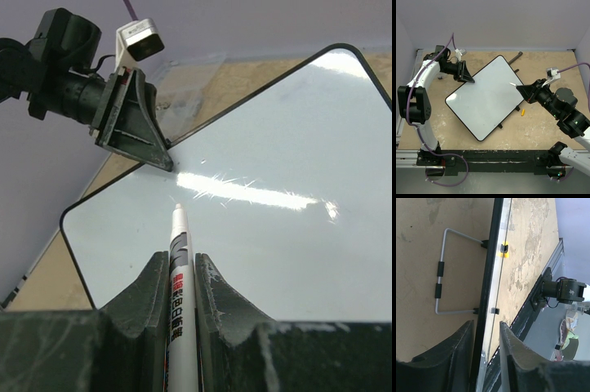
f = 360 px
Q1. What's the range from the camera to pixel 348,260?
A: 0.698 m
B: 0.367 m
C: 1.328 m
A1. B

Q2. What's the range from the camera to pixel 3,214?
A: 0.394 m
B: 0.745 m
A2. B

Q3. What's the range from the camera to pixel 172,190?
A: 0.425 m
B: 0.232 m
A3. A

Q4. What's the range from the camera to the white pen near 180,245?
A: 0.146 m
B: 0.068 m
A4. A

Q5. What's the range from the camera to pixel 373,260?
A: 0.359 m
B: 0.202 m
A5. A

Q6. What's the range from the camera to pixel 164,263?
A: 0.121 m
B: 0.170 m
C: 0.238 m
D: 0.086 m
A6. A

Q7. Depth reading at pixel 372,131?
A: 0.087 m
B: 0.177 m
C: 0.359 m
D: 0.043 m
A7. C

